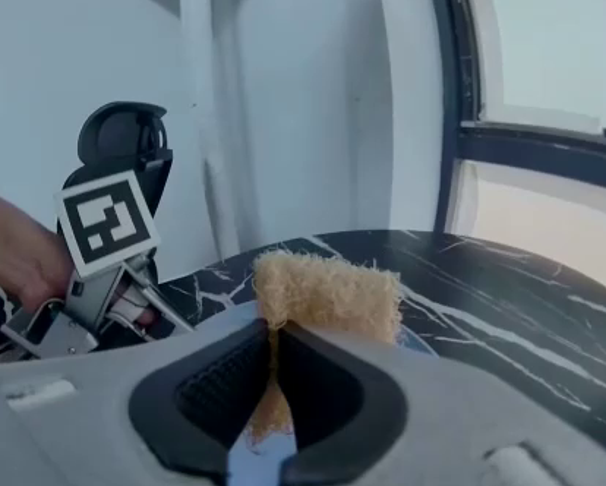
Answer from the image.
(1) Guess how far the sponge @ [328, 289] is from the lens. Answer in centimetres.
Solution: It's roughly 10.9 cm from the lens.
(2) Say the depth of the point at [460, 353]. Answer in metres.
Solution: Maybe 0.203 m.
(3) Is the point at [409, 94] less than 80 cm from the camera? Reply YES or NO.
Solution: YES
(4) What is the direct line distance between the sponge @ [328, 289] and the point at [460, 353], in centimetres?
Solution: That's roughly 20.3 cm.
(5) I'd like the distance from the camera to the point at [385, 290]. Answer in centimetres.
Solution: Looks like 10.7 cm.
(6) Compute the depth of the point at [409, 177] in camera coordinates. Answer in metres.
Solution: Depth: 0.459 m.
